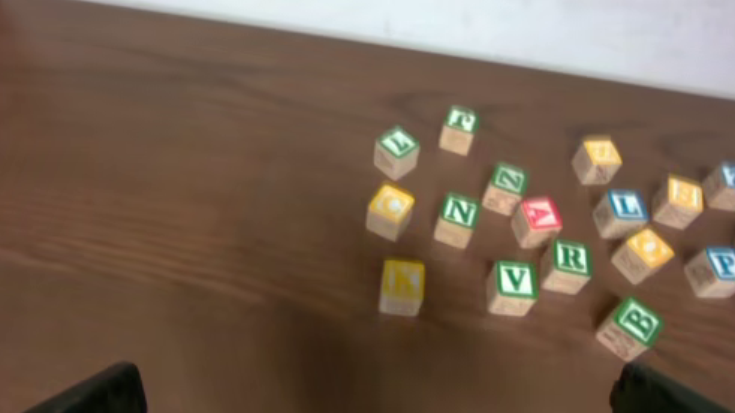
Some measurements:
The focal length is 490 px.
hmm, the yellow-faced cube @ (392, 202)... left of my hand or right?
right

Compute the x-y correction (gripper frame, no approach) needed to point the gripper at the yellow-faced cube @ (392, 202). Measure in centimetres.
right by 1.5, then down by 9.3

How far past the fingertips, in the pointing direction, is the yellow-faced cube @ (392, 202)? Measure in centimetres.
29.7

